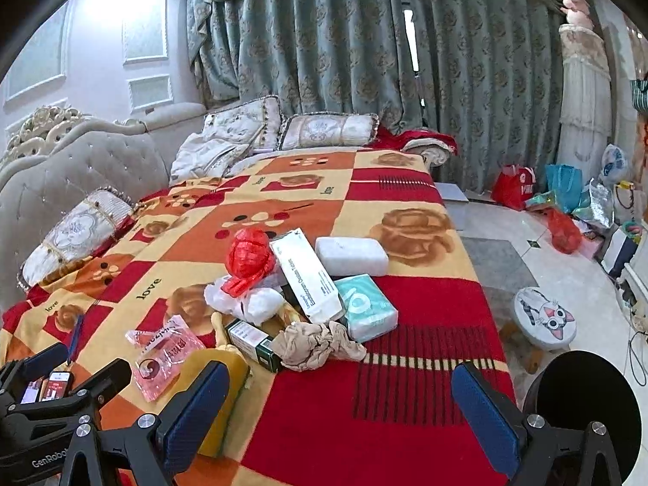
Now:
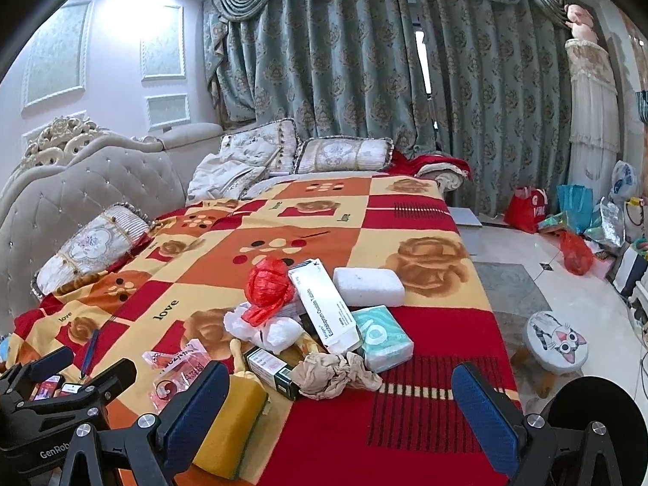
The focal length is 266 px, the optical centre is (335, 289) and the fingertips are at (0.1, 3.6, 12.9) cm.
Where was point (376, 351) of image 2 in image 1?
[359, 320]
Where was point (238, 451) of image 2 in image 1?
[222, 428]
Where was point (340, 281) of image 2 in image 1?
[321, 250]
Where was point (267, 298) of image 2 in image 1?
[248, 268]
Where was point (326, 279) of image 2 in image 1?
[308, 248]
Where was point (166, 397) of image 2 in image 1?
[149, 376]
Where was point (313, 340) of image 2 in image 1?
[295, 310]
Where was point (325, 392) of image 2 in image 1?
[307, 362]
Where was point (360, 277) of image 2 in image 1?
[342, 246]
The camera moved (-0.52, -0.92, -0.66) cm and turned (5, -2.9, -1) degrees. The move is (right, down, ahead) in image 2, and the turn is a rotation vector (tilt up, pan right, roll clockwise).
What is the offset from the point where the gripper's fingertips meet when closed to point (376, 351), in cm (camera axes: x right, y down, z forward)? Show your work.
In image 1: (359, 320)
Lens distortion: small
Without the rotation = (359, 320) rotated by (-5, 2.9, 1) degrees = (372, 345)
Shift in y = 345 - 351 = -6 px, too small to triangulate
Depth by eye: about 25.8 cm
Right of the camera = (x - centre x) * depth / focal length = (376 - 335) * 25.8 / 266 = 4.0 cm
Down from the camera = (y - centre y) * depth / focal length = (351 - 289) * 25.8 / 266 = 6.0 cm
Offset = (right, down, depth) - fingertips = (4.0, 6.0, 25.8) - (0.1, 3.6, 12.9) = (3.9, 2.4, 12.9) cm
Would the fingertips close on that exact spot? no
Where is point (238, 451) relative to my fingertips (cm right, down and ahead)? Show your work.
In image 1: (222, 428)
Lens distortion: too large to triangulate
Depth by eye: about 17.8 cm
Right of the camera: about -8.0 cm
Down from the camera: about 13.3 cm
Offset = (right, down, depth) - fingertips = (-8.0, 13.3, 17.8) - (0.1, 3.6, 12.9) = (-8.1, 9.7, 4.9) cm
Would the fingertips close on that exact spot? no
